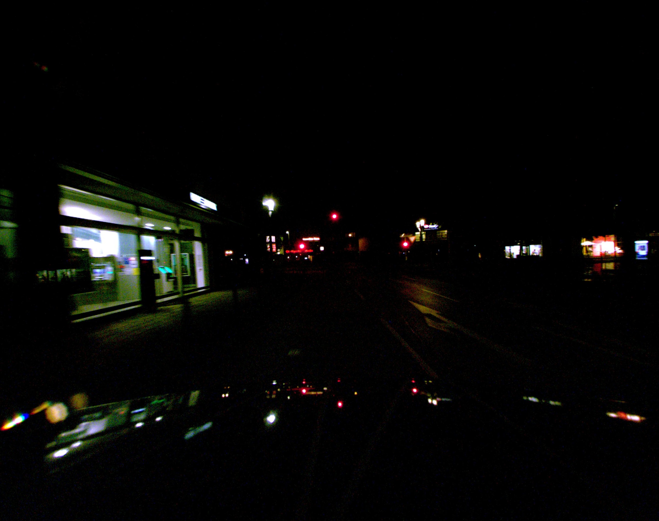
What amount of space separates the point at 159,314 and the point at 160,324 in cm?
145

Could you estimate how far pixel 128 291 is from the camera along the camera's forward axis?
33.4ft

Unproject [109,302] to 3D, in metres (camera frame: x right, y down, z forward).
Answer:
(-9.32, 1.65, 9.76)

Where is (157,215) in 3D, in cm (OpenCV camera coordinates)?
(-628, -172, 837)

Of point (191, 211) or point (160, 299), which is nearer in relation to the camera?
point (191, 211)

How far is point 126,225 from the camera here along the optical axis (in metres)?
9.52

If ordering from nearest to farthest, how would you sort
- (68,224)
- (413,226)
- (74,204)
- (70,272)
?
(68,224) → (70,272) → (74,204) → (413,226)

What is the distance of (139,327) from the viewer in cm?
606

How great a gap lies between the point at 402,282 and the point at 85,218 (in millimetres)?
14440

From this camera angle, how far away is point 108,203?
651 cm

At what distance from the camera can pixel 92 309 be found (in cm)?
934

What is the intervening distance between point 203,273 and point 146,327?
5.85 metres

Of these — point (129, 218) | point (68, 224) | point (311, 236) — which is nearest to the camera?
point (68, 224)

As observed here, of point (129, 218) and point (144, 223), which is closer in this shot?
point (129, 218)

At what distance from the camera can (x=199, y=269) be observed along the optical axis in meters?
11.6

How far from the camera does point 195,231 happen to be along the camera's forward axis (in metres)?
11.5

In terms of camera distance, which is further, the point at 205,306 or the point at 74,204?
the point at 205,306

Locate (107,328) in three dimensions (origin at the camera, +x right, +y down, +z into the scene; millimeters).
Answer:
(-5867, 1719, 6087)

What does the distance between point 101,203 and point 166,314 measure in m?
3.69

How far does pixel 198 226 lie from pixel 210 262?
6.21 ft

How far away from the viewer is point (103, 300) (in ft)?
31.1

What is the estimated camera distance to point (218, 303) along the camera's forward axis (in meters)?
9.05

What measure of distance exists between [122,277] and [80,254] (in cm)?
471
